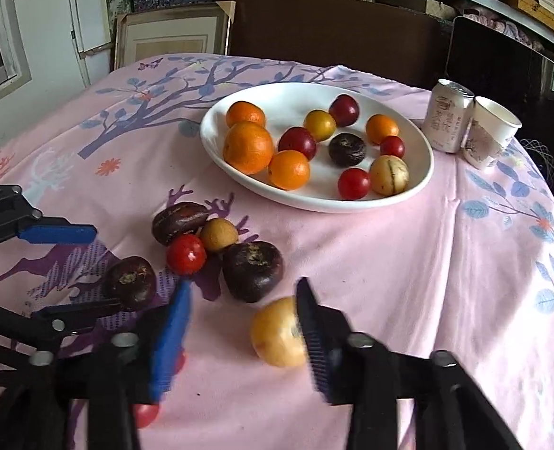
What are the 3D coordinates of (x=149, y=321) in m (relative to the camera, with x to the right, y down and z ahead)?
(-0.042, 0.033, 0.089)

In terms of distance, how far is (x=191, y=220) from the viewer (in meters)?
0.20

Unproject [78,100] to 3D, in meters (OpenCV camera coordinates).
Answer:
(-0.362, -0.229, 0.413)

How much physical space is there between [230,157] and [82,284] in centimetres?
16.1

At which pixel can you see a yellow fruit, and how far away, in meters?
[277,331], 0.152 meters

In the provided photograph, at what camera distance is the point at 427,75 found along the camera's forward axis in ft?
2.90

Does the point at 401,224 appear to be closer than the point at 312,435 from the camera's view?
No

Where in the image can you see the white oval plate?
[214,134]

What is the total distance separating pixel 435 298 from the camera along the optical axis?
0.20 meters

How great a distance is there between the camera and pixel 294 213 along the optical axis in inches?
10.03

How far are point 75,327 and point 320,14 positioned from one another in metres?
1.17

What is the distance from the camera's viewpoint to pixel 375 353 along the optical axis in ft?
0.23

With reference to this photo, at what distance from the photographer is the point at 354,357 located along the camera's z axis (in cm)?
7.2

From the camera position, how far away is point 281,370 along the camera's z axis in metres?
0.16

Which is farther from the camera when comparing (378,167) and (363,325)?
(378,167)

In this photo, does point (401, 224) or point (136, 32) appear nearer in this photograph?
point (401, 224)

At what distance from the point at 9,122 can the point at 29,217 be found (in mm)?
1243

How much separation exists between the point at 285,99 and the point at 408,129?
6.68 inches

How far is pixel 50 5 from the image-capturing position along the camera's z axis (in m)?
0.71

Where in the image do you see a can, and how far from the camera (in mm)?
(448, 116), 311 mm
